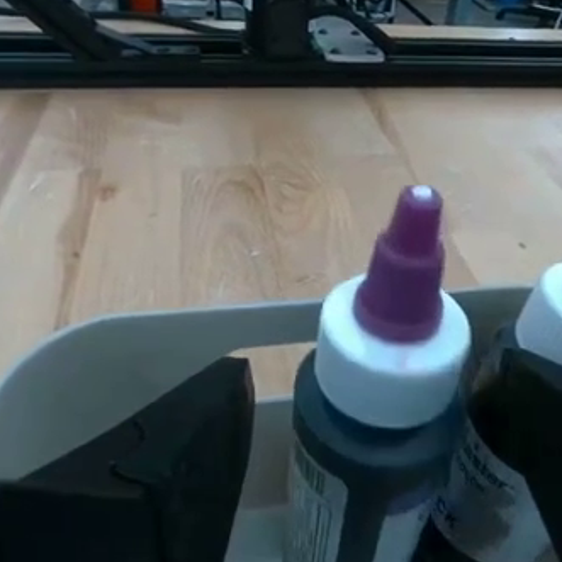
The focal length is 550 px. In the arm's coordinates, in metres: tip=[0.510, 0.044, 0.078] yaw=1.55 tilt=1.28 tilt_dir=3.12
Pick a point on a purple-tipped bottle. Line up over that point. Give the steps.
Purple-tipped bottle: pixel (384, 399)
Going straight down, the gripper lands at: (379, 371)
Gap right in the image ~ -0.002 m
Gap up in the image ~ -0.017 m
Image right, in the arm's axes = (cos(yaw), sin(yaw)) = (cos(1.55), sin(1.55)) = (0.021, 1.000)
Image up, in the arm's axes = (-sin(yaw), cos(yaw)) = (-1.000, 0.021)
Move = gap right * image right + gap up * image up = -0.002 * (0.021, 1.000) + (-0.017) * (-1.000, 0.021) = (0.017, -0.002) m
New position = tip + move = (0.510, 0.044) + (0.017, -0.002) = (0.527, 0.042) m
Distance to move = sqrt(0.017**2 + (-0.002)**2) = 0.017 m
Lined up already (within 0.02 m)? 0.017 < 0.02, so yes
